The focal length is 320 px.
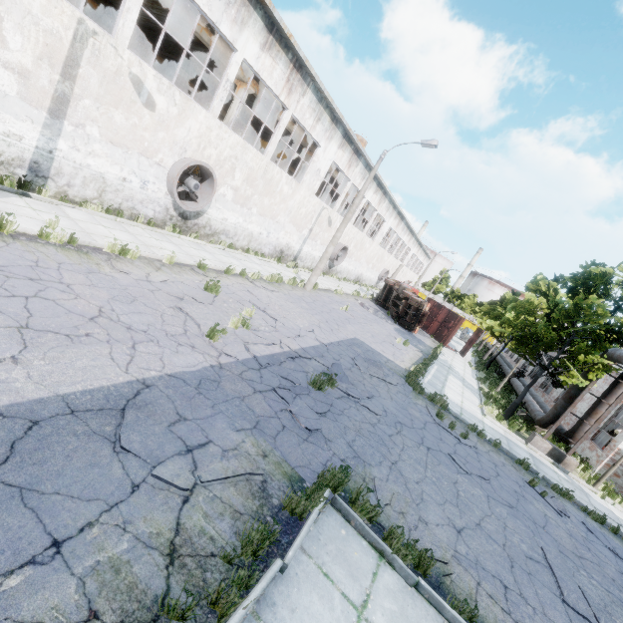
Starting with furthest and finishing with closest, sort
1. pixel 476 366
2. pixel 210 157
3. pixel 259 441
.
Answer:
pixel 476 366, pixel 210 157, pixel 259 441

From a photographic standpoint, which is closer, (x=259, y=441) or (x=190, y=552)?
(x=190, y=552)

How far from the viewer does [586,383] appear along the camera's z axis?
1360 cm

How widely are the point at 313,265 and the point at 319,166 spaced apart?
9.12 metres

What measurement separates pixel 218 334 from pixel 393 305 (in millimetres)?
24581

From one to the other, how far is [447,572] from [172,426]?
471 cm

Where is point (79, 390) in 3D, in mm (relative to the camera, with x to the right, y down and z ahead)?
(-3248, 1101, 4438)

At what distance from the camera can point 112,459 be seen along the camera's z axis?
12.5ft

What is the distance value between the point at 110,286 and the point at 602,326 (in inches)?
716

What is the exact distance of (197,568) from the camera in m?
3.26

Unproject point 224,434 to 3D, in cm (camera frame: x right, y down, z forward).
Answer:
(-140, 198, 515)

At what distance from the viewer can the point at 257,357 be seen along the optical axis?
8078 mm

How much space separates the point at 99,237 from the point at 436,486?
37.7 ft

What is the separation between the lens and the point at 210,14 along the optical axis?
11415 mm

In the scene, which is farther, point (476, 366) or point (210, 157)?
point (476, 366)

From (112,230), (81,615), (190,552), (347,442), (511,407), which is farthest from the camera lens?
(511,407)

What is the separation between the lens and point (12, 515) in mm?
2865

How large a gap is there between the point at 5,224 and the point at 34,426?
5977 millimetres

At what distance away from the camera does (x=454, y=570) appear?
201 inches

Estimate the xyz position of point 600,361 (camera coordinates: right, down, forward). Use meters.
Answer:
(11.93, 2.05, 13.26)

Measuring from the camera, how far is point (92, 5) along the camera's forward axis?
19.8 meters

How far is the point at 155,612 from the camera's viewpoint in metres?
2.79
